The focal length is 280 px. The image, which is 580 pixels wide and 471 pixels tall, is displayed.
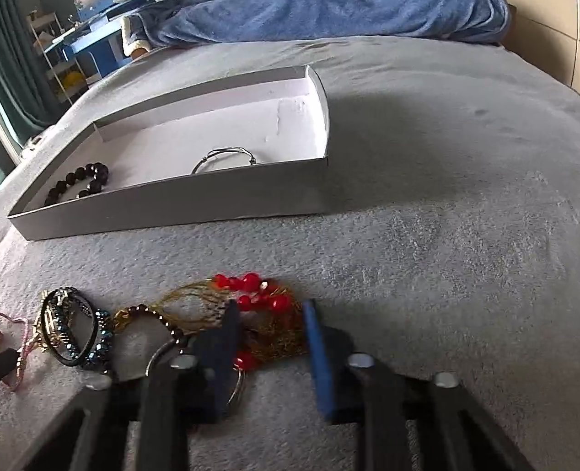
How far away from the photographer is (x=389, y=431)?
0.047 m

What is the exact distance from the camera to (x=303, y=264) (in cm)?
14.0

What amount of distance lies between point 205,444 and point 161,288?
86 millimetres

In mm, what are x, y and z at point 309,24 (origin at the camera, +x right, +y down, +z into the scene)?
(76, -665, 702)

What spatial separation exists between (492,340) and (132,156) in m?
0.332

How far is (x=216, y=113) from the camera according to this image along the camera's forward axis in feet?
0.932

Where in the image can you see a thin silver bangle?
[222,159]

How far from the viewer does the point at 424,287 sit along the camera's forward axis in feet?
0.397

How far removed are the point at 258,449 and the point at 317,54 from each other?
0.564 metres

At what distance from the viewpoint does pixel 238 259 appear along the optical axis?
0.147 m

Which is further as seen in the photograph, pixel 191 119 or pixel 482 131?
pixel 191 119

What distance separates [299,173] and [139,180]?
158 millimetres

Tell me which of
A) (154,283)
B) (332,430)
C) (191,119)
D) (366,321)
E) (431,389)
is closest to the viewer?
(431,389)

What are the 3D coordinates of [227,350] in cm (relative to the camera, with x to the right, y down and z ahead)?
(-1.9, 3.5, 7.9)

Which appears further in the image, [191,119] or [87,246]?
[191,119]

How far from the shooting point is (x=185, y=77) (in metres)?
0.473

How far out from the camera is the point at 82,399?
0.048 metres

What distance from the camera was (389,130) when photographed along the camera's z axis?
8.75 inches
